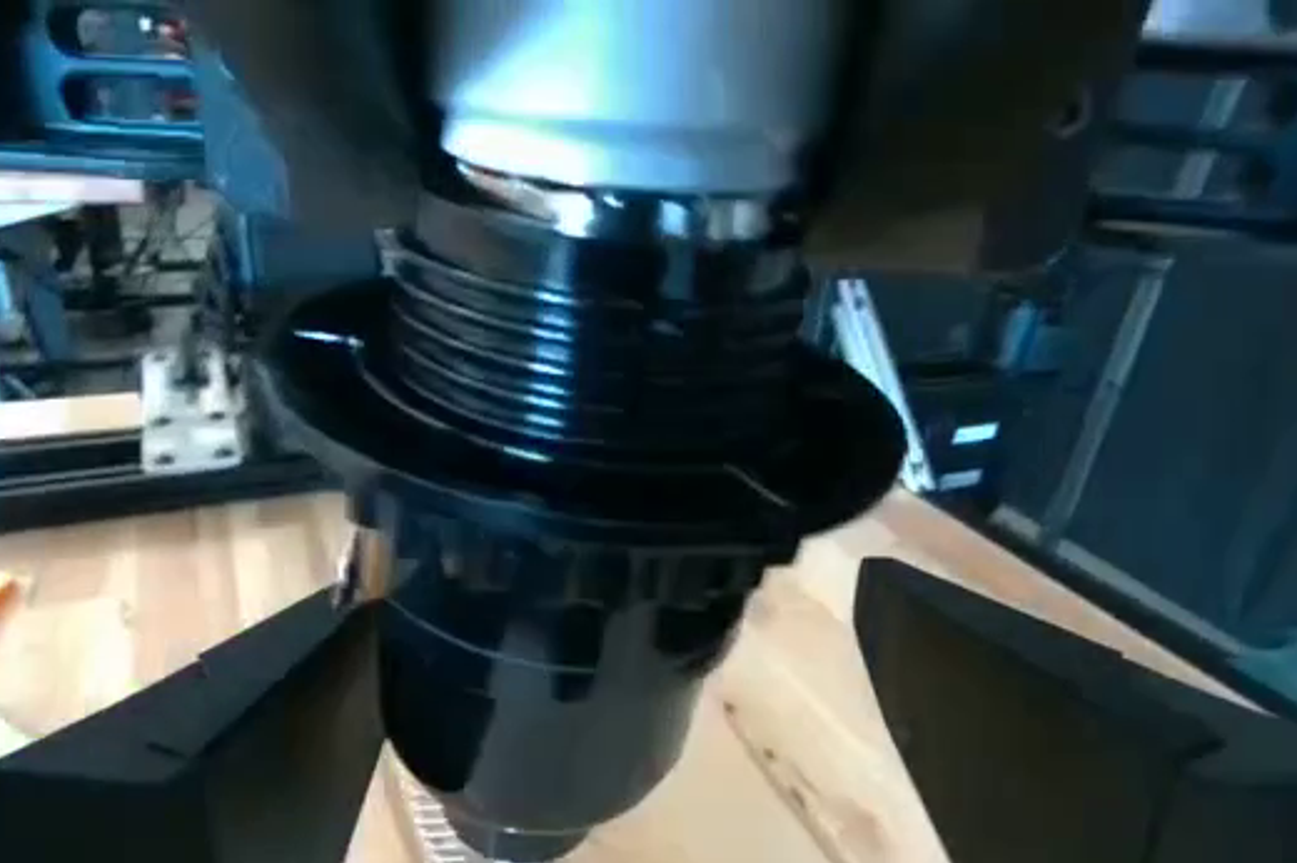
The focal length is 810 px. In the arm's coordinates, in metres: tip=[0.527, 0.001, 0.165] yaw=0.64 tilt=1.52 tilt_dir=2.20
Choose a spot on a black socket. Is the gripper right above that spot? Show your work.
Black socket: pixel (577, 574)
Going straight down, the gripper lands: below the picture
Error right in the picture ≈ -0.009 m
Error up in the picture ≈ -0.033 m (measured in the arm's xy plane; from this camera angle, the point appears above the landing spot)
Picture right, in the arm's axes = (cos(yaw), sin(yaw)) = (cos(0.64), sin(0.64)) = (0.802, 0.597)
Picture up, in the arm's axes = (-sin(yaw), cos(yaw)) = (-0.597, 0.802)
Move = error right × picture right + error up × picture up = -0.009 × (0.802, 0.597) + (-0.033) × (-0.597, 0.802) = (0.012, -0.032) m
Target = tip + move = (0.527, 0.001) + (0.012, -0.032) = (0.539, -0.031) m
Length of the move = √(0.012² + (-0.032)²) = 0.034 m
Lined up (within 0.02 m)? 0.034 ≥ 0.02, so no
